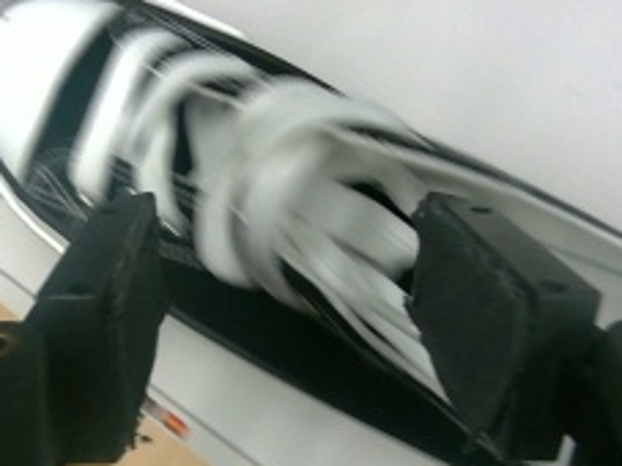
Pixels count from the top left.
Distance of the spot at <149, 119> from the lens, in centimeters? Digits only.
17.5
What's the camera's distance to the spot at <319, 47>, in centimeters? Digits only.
20.6
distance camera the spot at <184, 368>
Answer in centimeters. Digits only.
19.3
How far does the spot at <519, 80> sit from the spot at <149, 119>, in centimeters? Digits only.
11.4
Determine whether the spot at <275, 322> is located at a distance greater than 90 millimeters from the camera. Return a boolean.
true
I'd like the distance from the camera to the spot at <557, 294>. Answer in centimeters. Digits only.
8.0
